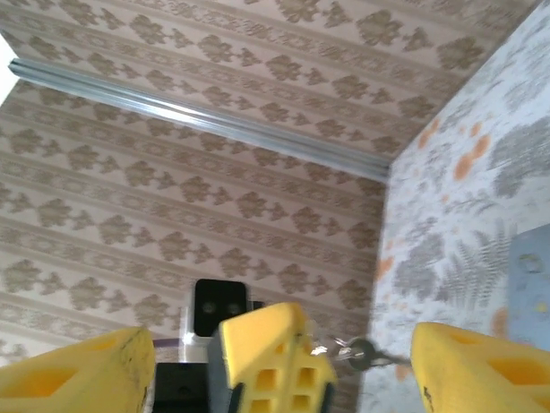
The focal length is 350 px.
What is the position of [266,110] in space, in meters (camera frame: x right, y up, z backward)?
(-0.020, 0.222, -0.812)

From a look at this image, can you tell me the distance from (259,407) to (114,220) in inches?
28.07

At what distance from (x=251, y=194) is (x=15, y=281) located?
517 mm

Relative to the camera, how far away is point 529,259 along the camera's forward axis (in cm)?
23.2

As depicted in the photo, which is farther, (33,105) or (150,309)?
(33,105)

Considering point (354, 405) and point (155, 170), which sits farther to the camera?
point (155, 170)

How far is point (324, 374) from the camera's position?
15.5cm

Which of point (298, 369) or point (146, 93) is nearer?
point (298, 369)

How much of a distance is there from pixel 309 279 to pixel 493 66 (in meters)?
0.520

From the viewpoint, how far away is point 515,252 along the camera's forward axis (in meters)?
0.247

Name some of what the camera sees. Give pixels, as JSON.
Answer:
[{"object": "key", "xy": [355, 354]}]

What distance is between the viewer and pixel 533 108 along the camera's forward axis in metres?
0.380

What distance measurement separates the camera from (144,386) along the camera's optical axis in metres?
0.089

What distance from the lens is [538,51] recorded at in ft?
1.300

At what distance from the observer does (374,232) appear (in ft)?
2.752

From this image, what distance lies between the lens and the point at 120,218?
0.775 meters

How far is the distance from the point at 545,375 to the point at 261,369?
0.104m

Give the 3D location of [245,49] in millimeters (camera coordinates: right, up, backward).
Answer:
(-55, 297, -661)
